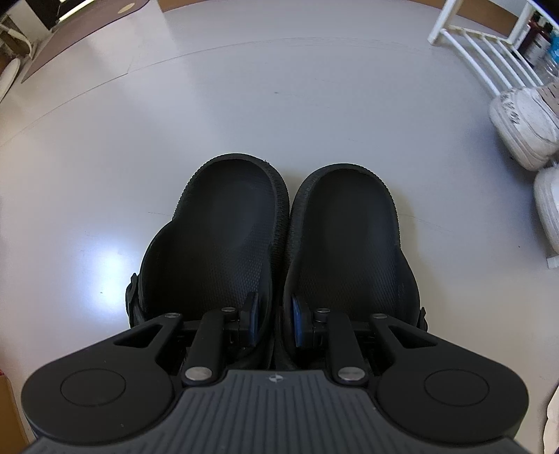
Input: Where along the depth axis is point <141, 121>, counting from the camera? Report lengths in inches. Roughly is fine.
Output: 12
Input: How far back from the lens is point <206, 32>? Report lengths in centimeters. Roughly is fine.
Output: 33
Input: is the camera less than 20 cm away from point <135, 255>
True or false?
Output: False.
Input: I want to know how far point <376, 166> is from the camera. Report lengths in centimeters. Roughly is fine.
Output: 25
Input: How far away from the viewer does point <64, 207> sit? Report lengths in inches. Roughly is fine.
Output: 11
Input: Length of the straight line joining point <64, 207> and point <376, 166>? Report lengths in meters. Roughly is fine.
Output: 0.41
